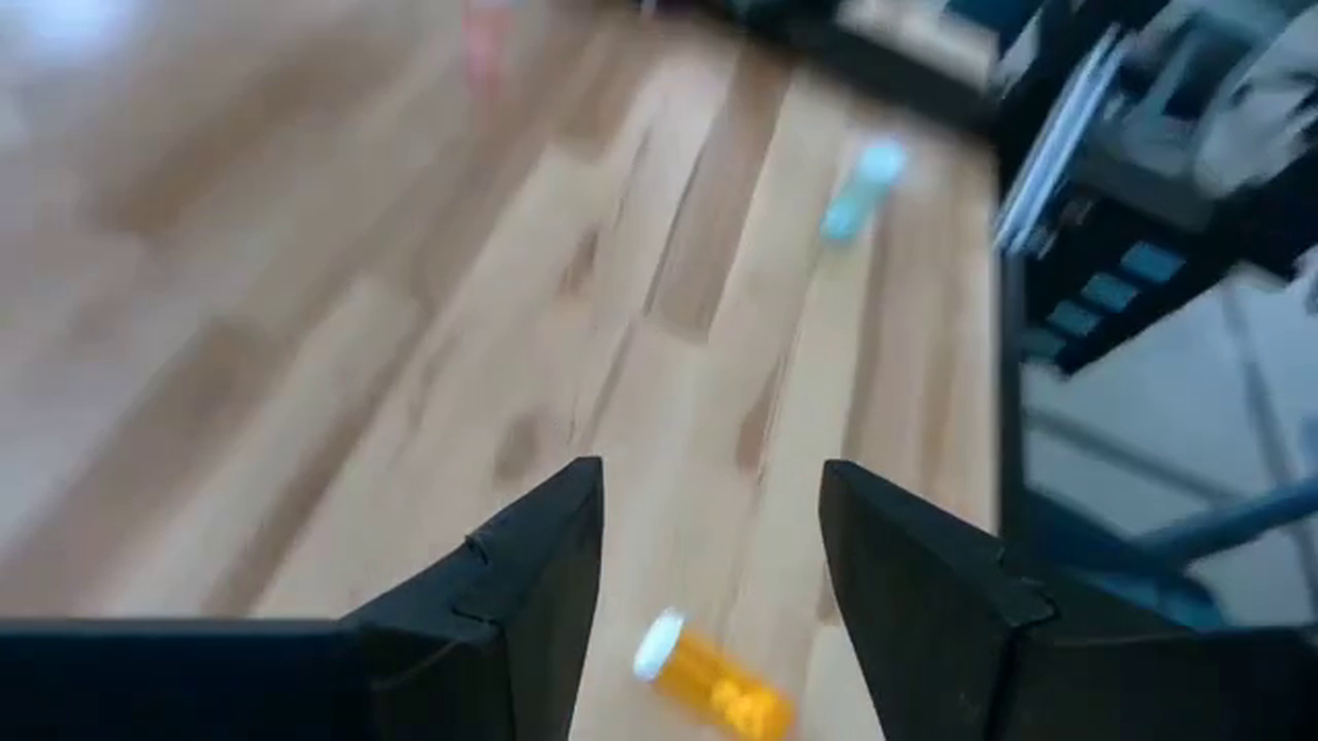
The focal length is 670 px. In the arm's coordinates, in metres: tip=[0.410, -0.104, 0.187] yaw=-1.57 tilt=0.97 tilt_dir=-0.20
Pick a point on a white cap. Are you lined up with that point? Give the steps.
White cap: pixel (662, 637)
Where the gripper would land if lowered straight down: (554, 686)
Offset right in the image ≈ 0.039 m
Offset up in the image ≈ 0.018 m
Image right, in the arm's axes = (cos(yaw), sin(yaw)) = (cos(-1.57), sin(-1.57)) = (0.001, -1.000)
Image up, in the arm's axes = (-sin(yaw), cos(yaw)) = (1.000, 0.001)
Move = offset right × image right + offset up × image up = 0.039 × (0.001, -1.000) + 0.018 × (1.000, 0.001) = (0.018, -0.039) m
New position = tip + move = (0.410, -0.104) + (0.018, -0.039) = (0.428, -0.143) m
Distance to move = √(0.018² + (-0.039)²) = 0.043 m
Lined up (within 0.02 m)? 0.043 ≥ 0.02, so no
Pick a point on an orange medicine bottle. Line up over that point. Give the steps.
Orange medicine bottle: pixel (692, 672)
Where the gripper would land if lowered straight down: (554, 686)
Offset right in the image ≈ 0.054 m
Offset up in the image ≈ 0.006 m
Image right, in the arm's axes = (cos(yaw), sin(yaw)) = (cos(-1.57), sin(-1.57)) = (0.001, -1.000)
Image up, in the arm's axes = (-sin(yaw), cos(yaw)) = (1.000, 0.001)
Move = offset right × image right + offset up × image up = 0.054 × (0.001, -1.000) + 0.006 × (1.000, 0.001) = (0.006, -0.054) m
New position = tip + move = (0.410, -0.104) + (0.006, -0.054) = (0.416, -0.158) m
Distance to move = √(0.006² + (-0.054)²) = 0.054 m
Lined up already (within 0.02 m)? 0.054 ≥ 0.02, so no
